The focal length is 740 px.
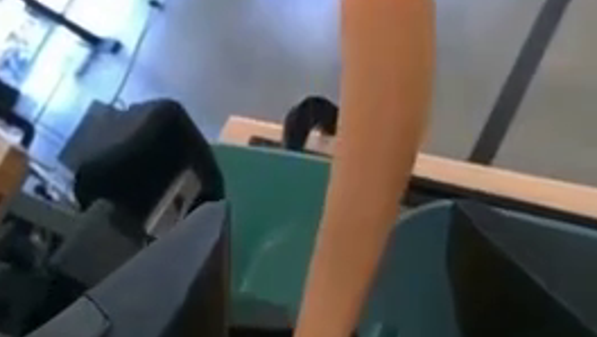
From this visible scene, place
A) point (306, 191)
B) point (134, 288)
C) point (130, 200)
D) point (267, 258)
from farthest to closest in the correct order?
point (267, 258), point (306, 191), point (130, 200), point (134, 288)

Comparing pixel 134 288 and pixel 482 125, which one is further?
pixel 482 125

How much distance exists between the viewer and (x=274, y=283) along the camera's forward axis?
2.046ft

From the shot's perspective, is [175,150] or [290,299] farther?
[290,299]

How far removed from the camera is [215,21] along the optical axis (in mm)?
3387

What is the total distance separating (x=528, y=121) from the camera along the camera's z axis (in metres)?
1.69

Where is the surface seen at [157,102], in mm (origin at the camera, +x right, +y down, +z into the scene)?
(-46, -21, 238)

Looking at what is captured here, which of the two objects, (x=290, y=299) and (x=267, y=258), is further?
(x=267, y=258)

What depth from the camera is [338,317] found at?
0.14 m

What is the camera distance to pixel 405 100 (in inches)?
4.22

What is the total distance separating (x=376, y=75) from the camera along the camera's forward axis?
0.346 ft

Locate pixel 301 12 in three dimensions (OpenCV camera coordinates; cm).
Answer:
(1.2, -59.5, 279.2)

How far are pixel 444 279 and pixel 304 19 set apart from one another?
242.9cm

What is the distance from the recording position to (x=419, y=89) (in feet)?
0.35

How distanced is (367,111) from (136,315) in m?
0.05

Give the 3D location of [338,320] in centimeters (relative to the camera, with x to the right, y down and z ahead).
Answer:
(0.7, 2.8, 14.0)

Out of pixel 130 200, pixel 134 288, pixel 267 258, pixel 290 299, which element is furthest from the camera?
pixel 267 258

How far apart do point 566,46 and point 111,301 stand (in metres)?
1.77

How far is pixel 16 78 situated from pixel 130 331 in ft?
14.89

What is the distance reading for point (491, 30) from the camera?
75.91 inches

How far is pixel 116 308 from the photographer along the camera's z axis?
72mm

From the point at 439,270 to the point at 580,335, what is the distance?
12.70 inches

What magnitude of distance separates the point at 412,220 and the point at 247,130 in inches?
16.96
